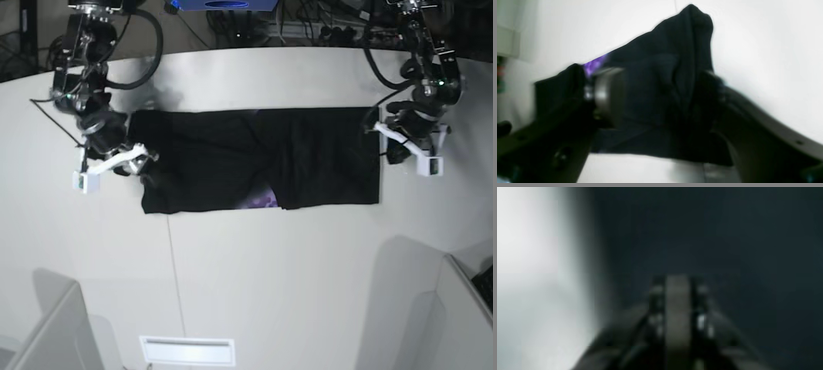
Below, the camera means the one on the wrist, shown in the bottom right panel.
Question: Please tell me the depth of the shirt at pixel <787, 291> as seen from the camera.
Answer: 21.6 centimetres.

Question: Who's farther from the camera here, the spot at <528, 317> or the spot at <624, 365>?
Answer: The spot at <528, 317>.

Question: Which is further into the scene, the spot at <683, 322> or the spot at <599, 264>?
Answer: The spot at <599, 264>.

